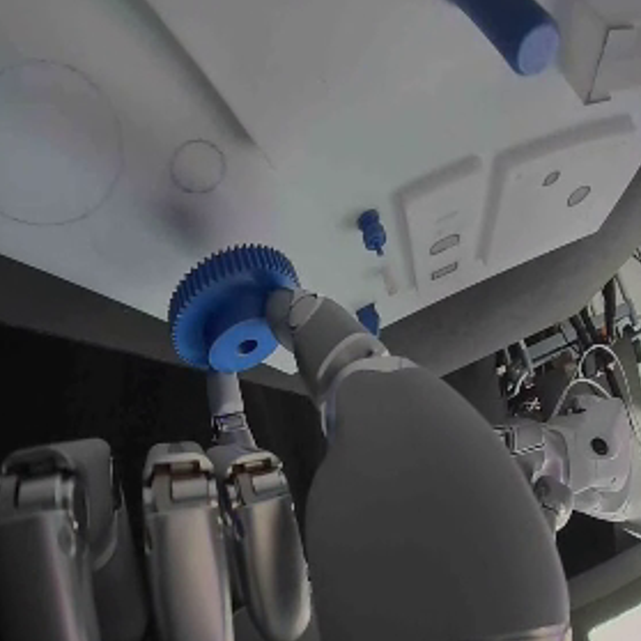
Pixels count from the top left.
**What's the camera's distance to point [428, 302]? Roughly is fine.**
31 centimetres

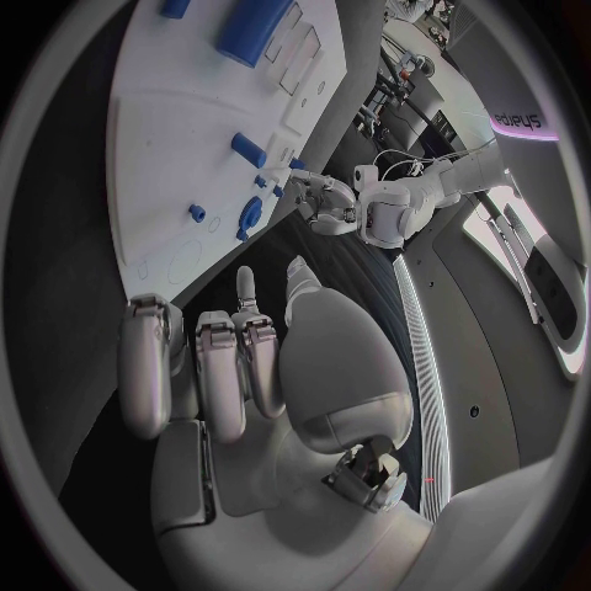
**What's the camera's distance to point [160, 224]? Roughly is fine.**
11 centimetres

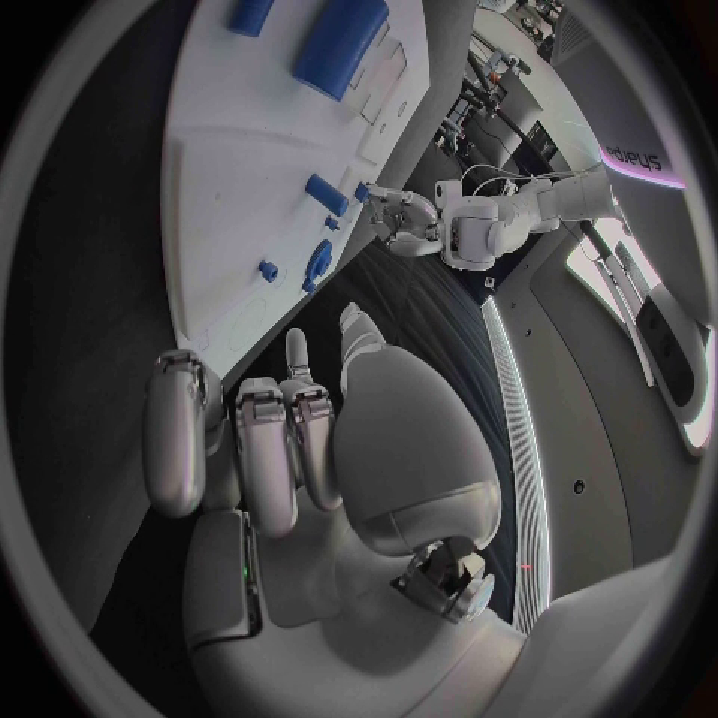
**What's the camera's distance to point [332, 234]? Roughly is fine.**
31 centimetres

